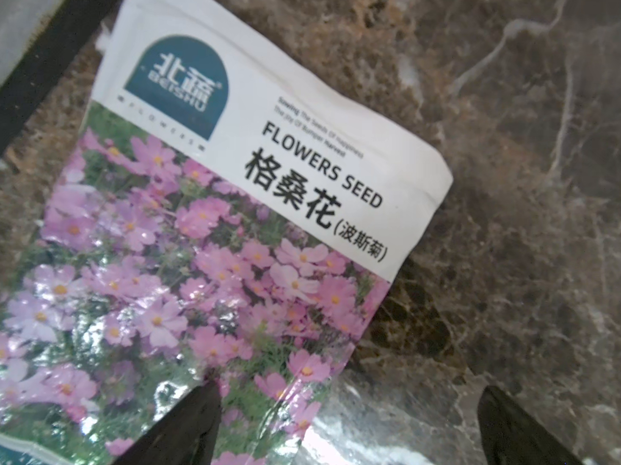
### How far to the left or right of where the gripper is pointing is the pink shop-drawing seed packet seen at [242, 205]? Use meters.
left 0.032 meters

### How far in front of the tool tip does the pink shop-drawing seed packet sit along the approach axis, ignoring sideways offset? Use meters.
0.023 meters

